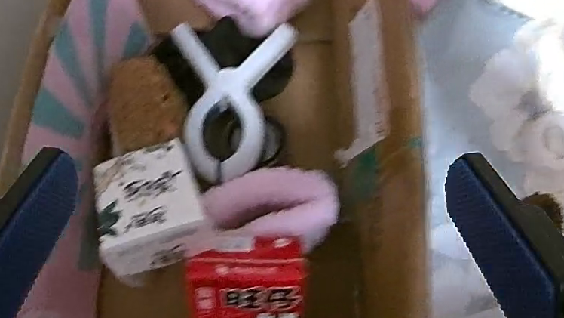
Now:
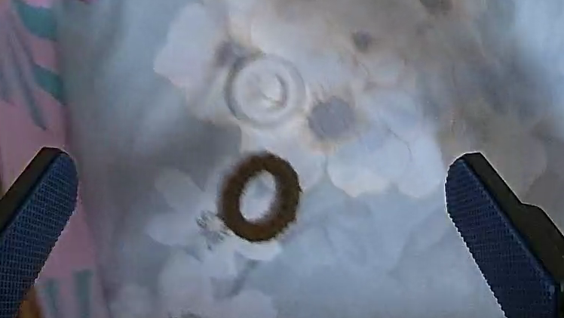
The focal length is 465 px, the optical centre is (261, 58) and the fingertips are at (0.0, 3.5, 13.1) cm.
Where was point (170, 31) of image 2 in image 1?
[486, 66]
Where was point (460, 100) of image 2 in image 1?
out of view
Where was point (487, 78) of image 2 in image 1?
out of view
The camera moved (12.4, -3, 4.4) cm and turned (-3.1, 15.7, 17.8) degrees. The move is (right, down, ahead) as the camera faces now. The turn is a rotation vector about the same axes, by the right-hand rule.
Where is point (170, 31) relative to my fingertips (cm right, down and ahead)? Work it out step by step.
Match in image 1: (486, 66)
Lens distortion: too large to triangulate
Depth by eye: about 28.7 cm
Right of the camera = (x - centre x) * depth / focal length = (170 - 261) * 28.7 / 465 = -5.6 cm
Down from the camera = (y - centre y) * depth / focal length = (31 - 58) * 28.7 / 465 = -1.7 cm
Offset = (right, down, depth) - fingertips = (-5.6, -1.7, 28.7) - (0.0, 3.5, 13.1) = (-5.6, -5.2, 15.6) cm
Between the fingers? no
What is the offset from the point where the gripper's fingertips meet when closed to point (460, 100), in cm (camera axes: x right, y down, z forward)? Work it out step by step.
Match in image 1: out of view, so can't triangulate
Depth by eye: about 28.0 cm
Right of the camera: about 12.8 cm
Down from the camera: about 2.7 cm
Offset = (right, down, depth) - fingertips = (12.8, 2.7, 28.0) - (0.0, 3.5, 13.1) = (12.8, -0.8, 14.9) cm
Between the fingers? no
